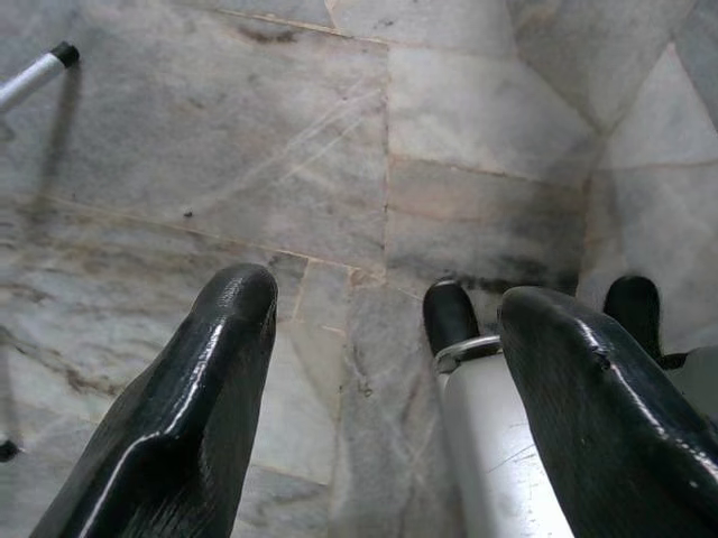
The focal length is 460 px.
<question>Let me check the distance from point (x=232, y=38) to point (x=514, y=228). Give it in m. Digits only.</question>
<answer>0.480</answer>
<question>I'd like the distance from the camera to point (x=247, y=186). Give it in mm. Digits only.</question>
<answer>659</answer>
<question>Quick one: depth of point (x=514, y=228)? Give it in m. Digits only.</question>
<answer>0.636</answer>
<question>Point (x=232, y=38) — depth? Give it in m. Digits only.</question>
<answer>0.650</answer>
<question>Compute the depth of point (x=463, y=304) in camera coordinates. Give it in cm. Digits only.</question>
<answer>62.1</answer>
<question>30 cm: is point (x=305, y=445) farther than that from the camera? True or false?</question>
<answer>true</answer>
